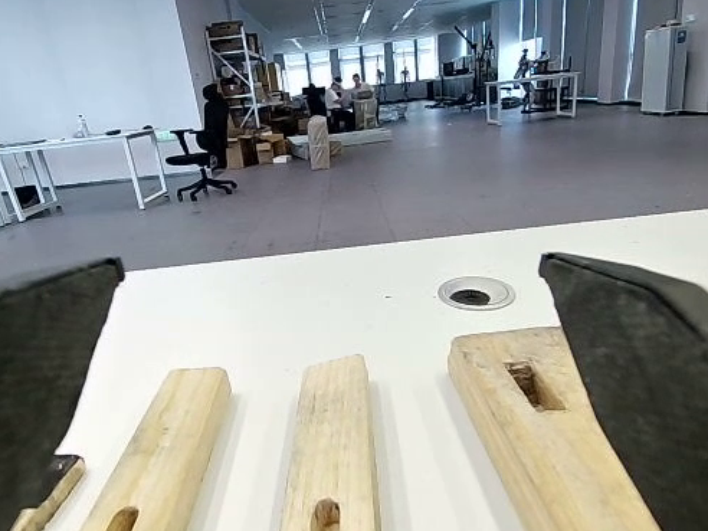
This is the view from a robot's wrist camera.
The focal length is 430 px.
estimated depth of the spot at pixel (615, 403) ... 2.8 in
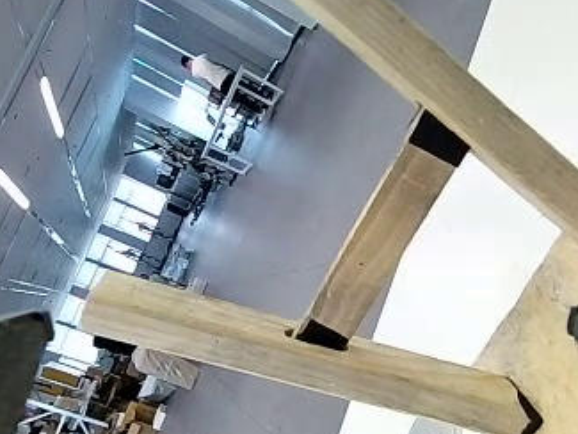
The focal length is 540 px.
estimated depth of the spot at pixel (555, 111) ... 14.4 in
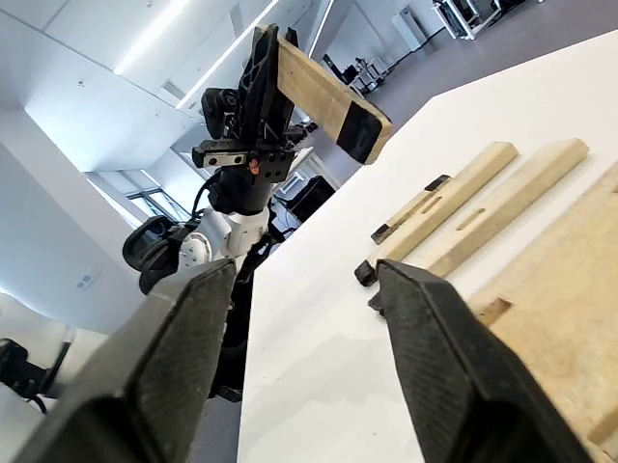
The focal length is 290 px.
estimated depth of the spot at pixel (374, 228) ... 18.8 in
